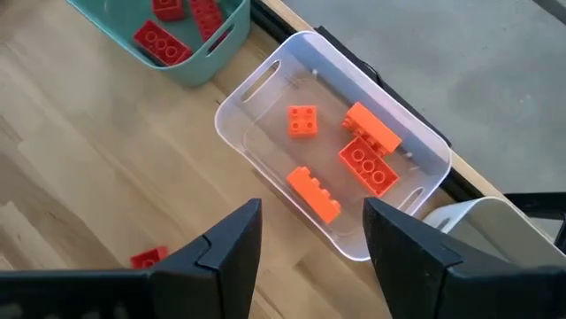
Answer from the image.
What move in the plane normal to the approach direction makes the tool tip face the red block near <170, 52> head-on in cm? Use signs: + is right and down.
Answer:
-15.4, -5.6
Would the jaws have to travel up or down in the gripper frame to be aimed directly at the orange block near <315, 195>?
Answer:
down
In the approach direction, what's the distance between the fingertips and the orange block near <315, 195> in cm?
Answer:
17.3
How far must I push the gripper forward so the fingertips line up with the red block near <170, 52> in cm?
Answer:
27.3
